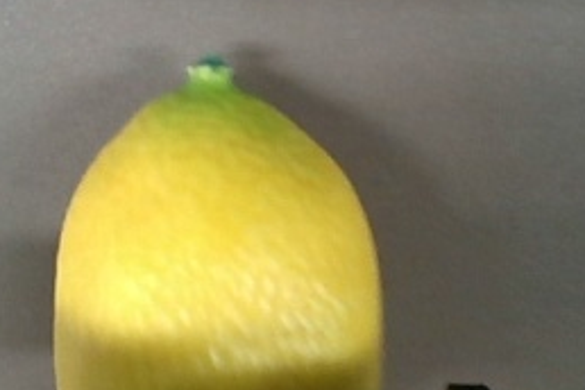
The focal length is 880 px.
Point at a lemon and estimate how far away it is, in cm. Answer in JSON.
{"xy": [216, 338], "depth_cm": 14.6}
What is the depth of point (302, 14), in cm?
19.2
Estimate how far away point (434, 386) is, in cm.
20.9
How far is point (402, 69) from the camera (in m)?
0.194
